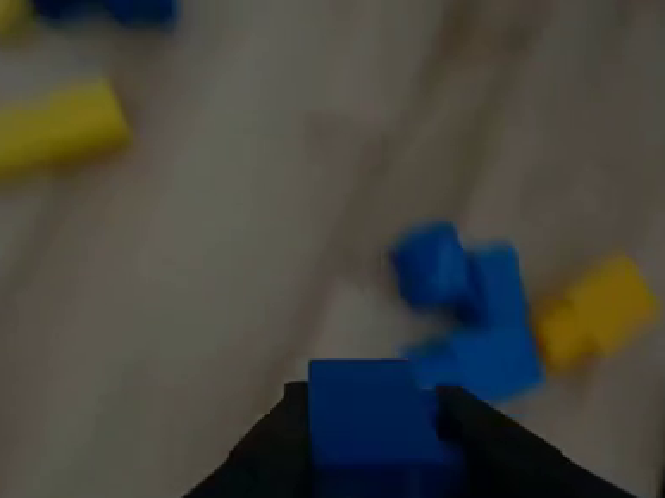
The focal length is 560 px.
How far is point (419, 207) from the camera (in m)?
0.281
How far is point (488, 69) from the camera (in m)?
0.296
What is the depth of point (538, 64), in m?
0.301
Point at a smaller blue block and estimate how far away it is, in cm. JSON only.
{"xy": [484, 361], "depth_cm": 24.4}
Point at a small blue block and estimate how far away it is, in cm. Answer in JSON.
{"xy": [426, 255], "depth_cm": 24.5}
